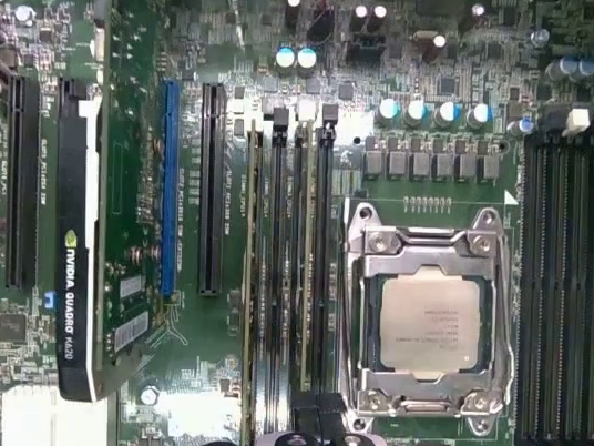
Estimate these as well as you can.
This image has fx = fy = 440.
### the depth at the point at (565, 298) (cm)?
20 cm, roughly.

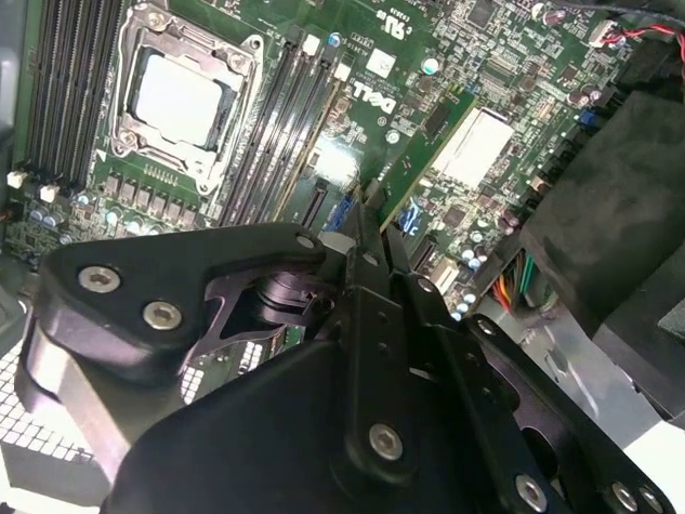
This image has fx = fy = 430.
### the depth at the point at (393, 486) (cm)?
6 cm, roughly.

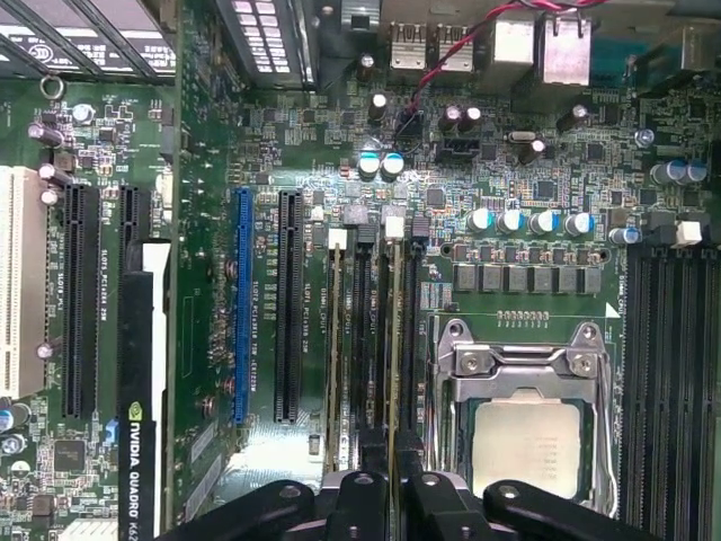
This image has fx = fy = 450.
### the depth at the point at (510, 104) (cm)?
18 cm, roughly.

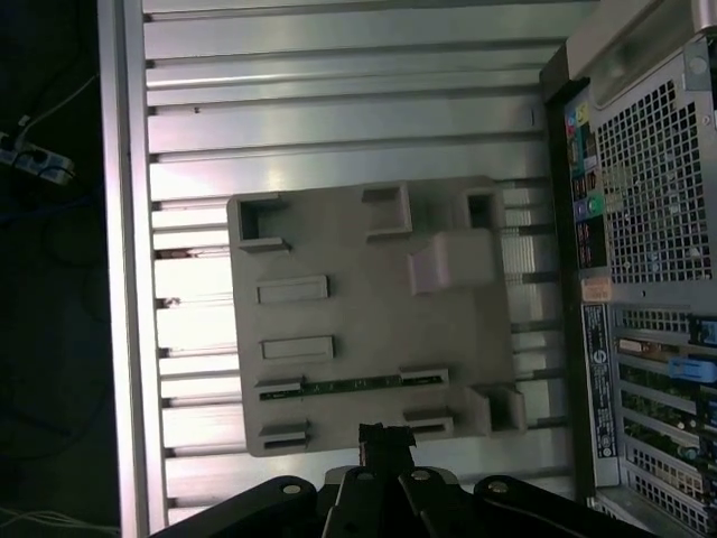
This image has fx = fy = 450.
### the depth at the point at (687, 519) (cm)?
27 cm, roughly.

